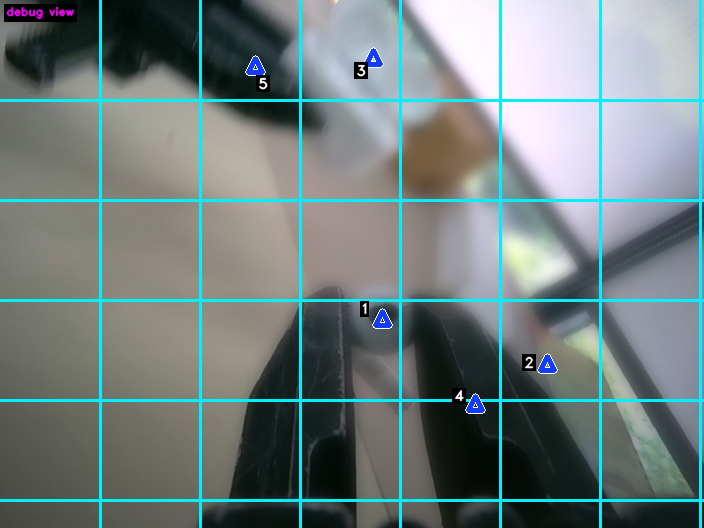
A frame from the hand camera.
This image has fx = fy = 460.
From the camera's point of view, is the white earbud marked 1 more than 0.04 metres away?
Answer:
yes
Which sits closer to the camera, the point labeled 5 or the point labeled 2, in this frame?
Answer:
point labeled 5
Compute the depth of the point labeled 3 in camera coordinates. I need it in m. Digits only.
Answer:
0.160
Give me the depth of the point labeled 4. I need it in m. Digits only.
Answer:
0.062
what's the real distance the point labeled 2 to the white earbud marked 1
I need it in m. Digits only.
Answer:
0.421
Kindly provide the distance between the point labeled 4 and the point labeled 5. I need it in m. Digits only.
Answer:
0.138
